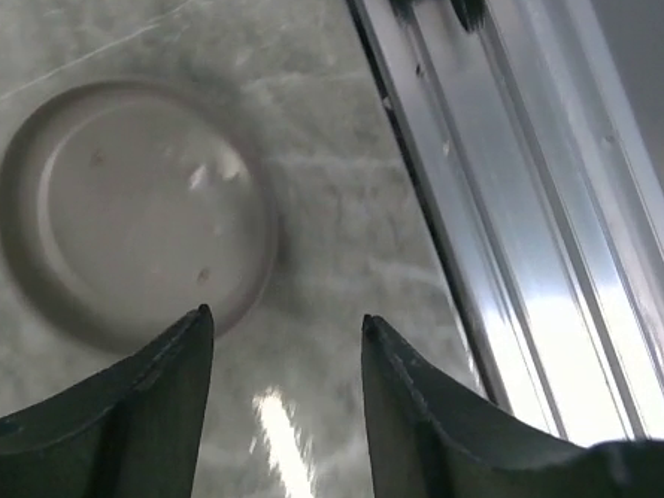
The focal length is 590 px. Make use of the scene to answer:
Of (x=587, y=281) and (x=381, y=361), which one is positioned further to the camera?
(x=587, y=281)

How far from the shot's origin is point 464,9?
239 millimetres

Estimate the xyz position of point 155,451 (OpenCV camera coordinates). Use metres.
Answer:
(-0.029, 0.033, 0.094)

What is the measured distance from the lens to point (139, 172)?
0.252m

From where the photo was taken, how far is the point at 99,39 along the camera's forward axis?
0.256 meters

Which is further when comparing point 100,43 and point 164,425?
point 100,43

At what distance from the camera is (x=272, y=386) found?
0.246m

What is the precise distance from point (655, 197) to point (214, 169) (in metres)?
0.184

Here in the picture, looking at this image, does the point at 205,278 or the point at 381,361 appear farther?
the point at 205,278

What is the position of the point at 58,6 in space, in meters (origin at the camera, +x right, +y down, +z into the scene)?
(-0.123, -0.109, 0.257)

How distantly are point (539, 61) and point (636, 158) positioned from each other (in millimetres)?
56

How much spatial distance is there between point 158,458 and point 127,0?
0.225m

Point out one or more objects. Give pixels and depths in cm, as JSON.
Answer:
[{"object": "aluminium rail", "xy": [552, 236], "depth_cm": 24.4}]

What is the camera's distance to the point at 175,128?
25.2cm

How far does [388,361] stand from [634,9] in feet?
0.712

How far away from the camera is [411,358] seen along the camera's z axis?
109 mm

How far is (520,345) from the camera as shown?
0.794ft

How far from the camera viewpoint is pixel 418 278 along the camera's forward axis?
0.808 feet
